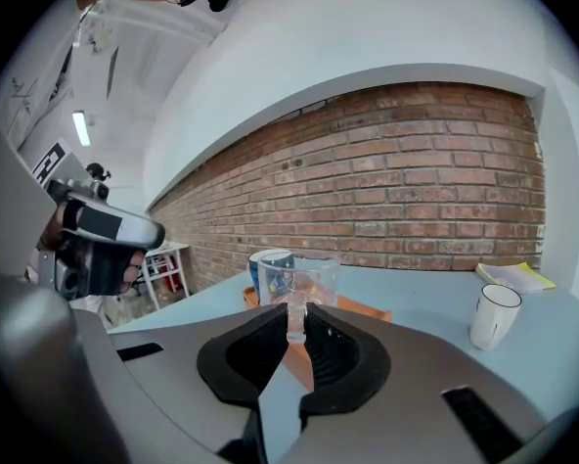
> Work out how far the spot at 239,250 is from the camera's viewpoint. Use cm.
Its depth is about 91.7 centimetres.
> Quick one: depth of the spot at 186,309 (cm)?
34.0 centimetres.
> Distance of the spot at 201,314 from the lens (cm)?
Somewhere near 32.3 centimetres.
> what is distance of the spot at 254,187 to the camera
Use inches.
30.1 inches or so.
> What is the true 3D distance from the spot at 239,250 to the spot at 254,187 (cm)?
Approximately 40.6 centimetres.
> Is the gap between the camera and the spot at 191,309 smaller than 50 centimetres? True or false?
True
